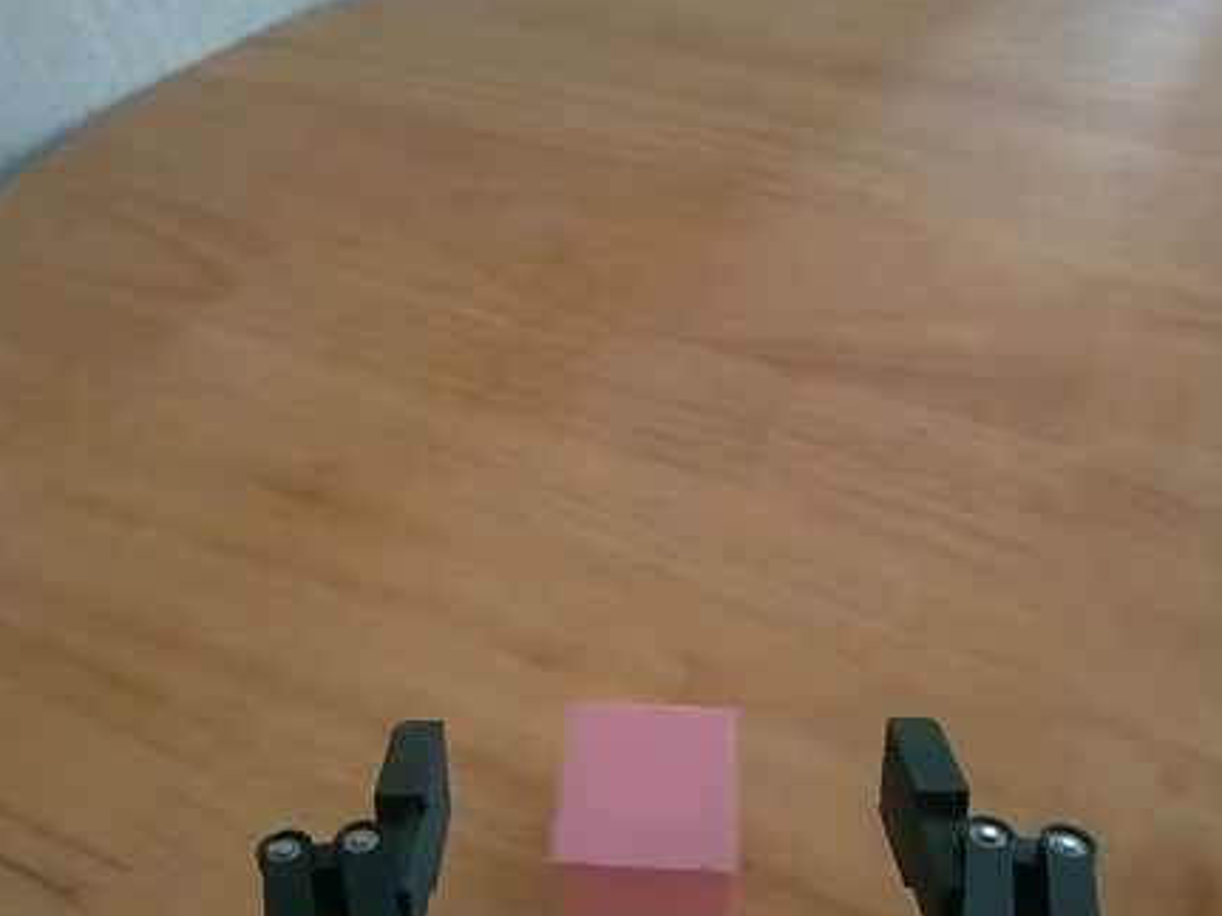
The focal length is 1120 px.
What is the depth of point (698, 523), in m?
0.266
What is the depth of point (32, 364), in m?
0.317
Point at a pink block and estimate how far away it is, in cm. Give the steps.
Location: (645, 829)
Endpoints: (557, 817), (736, 825)
Span in the image = sqrt((736 - 557)**2 + (825 - 817)**2) = 179 px
Real span ~ 2.9 cm
Distance = focal length * real span / span in the image = 1120 * 2.9 / 179 = 18.1 cm
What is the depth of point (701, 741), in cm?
19.2
